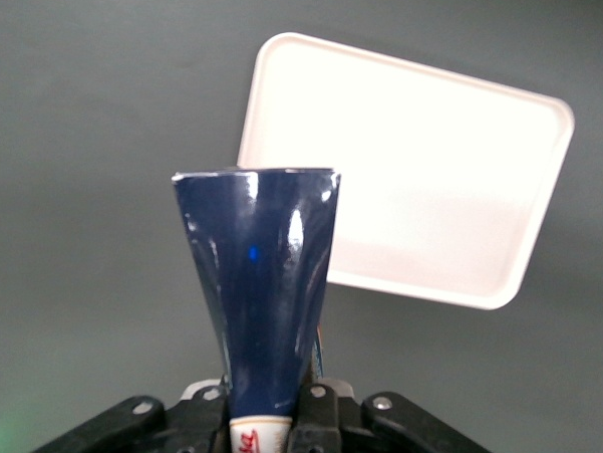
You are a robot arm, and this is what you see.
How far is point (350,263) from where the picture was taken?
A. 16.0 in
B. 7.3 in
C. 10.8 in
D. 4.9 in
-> A. 16.0 in
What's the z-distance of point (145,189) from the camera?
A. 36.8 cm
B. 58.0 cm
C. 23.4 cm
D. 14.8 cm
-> A. 36.8 cm
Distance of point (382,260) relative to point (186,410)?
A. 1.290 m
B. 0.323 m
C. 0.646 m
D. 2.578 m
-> B. 0.323 m
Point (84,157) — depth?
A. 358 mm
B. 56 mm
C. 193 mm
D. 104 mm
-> A. 358 mm
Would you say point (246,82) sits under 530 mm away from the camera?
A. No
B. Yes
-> B. Yes
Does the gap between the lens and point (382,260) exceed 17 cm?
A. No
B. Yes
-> B. Yes
